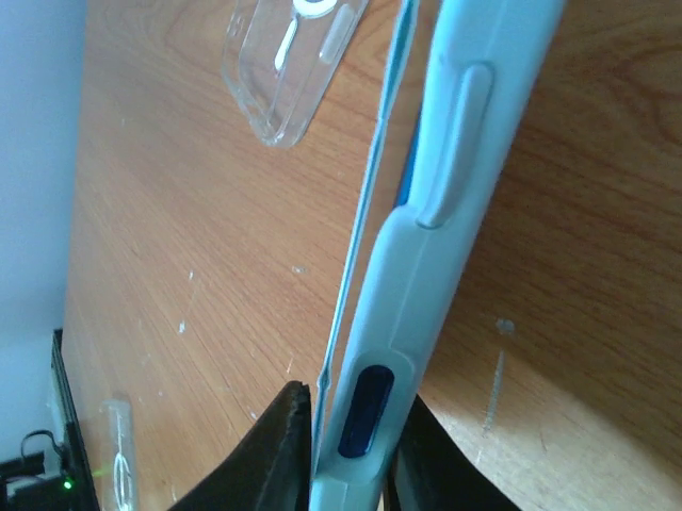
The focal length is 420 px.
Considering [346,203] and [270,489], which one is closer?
[270,489]

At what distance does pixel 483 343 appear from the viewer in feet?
0.361

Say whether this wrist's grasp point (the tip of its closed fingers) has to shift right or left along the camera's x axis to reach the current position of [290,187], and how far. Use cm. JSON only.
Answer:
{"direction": "left", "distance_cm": 2.3}

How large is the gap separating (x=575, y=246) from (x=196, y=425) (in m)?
0.241

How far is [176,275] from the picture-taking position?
279mm

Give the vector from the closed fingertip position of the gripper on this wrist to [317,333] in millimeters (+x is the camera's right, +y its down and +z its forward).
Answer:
(-11, -1, 69)

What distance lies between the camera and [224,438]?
0.227 meters

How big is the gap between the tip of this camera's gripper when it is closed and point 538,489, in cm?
5.3

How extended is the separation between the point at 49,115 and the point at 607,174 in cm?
70.5

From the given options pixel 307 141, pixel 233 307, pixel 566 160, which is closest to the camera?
pixel 566 160

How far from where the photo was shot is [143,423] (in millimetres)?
340

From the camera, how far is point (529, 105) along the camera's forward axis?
0.100m

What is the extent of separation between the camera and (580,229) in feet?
0.302

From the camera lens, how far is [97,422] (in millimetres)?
466

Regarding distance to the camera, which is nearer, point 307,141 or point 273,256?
point 307,141

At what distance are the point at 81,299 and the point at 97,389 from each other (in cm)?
13.1

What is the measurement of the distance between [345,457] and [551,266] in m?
0.064

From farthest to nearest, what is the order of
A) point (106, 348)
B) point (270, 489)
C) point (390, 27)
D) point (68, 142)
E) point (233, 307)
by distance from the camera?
point (68, 142) → point (106, 348) → point (233, 307) → point (390, 27) → point (270, 489)

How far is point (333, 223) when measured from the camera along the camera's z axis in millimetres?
157

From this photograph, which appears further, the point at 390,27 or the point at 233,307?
the point at 233,307

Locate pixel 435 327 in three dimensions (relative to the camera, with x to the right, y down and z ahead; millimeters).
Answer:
(13, 10, 55)

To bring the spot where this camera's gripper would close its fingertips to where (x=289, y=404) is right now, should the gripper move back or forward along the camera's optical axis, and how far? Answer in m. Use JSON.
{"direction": "back", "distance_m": 0.017}

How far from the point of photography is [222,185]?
0.226 m

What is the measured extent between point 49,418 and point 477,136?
0.965 m

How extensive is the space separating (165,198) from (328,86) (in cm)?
18.3

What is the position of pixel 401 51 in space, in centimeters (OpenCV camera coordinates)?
(1.9, -6.4, 13.1)

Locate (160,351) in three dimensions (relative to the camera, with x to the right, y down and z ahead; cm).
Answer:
(-13.3, 7.3, 30.6)
